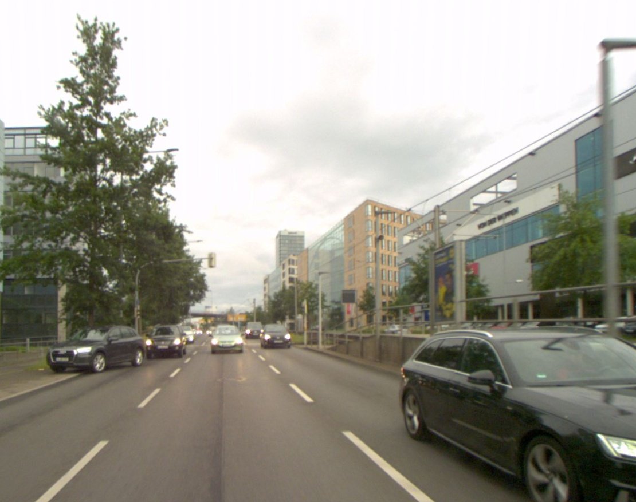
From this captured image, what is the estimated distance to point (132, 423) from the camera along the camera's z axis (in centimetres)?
833

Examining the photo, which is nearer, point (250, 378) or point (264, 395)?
point (264, 395)

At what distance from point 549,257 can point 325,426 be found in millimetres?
37328

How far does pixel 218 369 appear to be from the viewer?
1842cm

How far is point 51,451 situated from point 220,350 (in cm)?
2002

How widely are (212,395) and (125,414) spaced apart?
9.12 feet

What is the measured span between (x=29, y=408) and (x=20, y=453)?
4.13 m

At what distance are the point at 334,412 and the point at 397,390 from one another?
9.33ft

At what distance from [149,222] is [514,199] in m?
55.4

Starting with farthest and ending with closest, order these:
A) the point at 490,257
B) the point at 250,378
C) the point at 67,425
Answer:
the point at 490,257
the point at 250,378
the point at 67,425

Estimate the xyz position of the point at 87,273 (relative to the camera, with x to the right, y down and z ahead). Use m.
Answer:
(-11.14, 1.00, 23.60)

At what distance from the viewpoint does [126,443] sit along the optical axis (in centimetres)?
682

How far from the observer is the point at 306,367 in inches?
727

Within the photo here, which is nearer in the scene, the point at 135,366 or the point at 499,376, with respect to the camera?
the point at 499,376

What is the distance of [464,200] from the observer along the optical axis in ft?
268

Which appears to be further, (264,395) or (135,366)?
(135,366)

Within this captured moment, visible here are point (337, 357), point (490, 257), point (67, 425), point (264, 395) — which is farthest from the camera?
point (490, 257)

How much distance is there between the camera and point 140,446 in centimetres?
671

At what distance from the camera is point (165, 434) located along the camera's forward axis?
760 cm

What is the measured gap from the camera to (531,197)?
66041 millimetres

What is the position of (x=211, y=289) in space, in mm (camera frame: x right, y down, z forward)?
(-14959, 5243, 70275)

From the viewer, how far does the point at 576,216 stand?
132ft

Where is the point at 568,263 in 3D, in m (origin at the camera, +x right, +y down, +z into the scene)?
(16.54, 1.25, 39.89)
